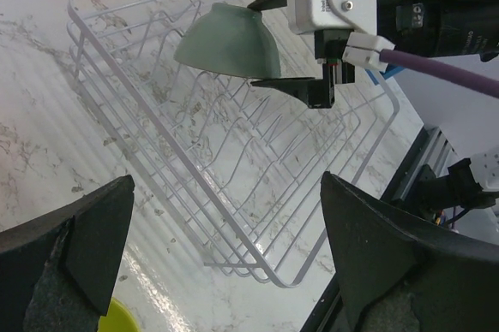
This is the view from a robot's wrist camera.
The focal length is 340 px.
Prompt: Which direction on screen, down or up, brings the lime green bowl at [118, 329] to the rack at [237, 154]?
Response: up

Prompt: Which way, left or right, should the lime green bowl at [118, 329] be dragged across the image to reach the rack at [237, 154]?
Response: right

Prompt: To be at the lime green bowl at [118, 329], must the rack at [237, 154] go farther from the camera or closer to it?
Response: closer

